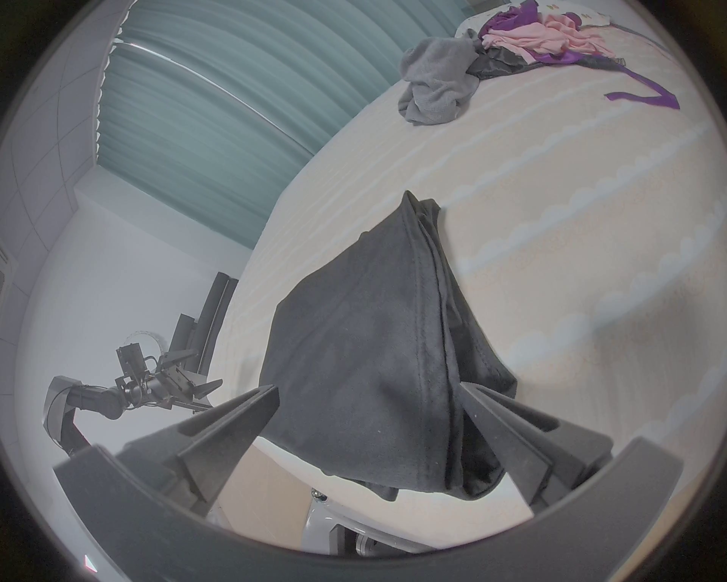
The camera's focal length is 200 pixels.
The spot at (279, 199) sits 133.0 cm from the camera.
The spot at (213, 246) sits 202.2 cm from the camera.
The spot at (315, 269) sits 32.1 cm from the camera.
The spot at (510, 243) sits 12.2 cm from the camera.
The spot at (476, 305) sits 12.6 cm from the camera.
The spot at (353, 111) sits 109.2 cm from the camera.
